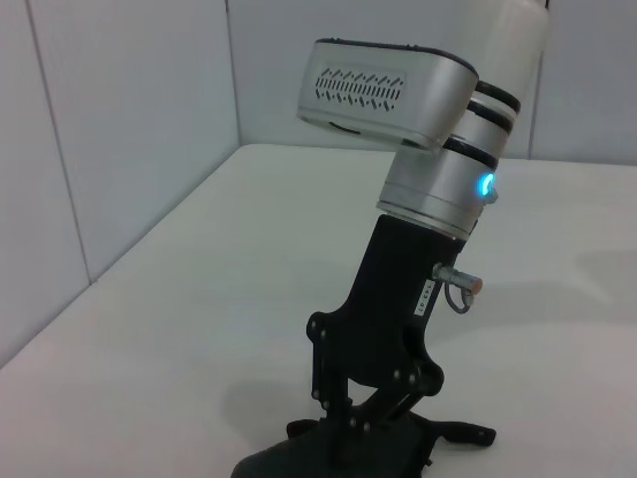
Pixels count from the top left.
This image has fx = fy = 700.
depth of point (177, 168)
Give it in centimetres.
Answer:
Approx. 83.1 cm.
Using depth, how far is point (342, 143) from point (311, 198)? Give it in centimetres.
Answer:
Approx. 16.4 cm.
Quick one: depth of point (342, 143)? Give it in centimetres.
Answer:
Approx. 97.8 cm.
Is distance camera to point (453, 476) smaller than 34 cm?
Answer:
No.
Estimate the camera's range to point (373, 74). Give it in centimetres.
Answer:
Approx. 36.8 cm.
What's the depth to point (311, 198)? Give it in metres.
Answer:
Approx. 0.844 m.
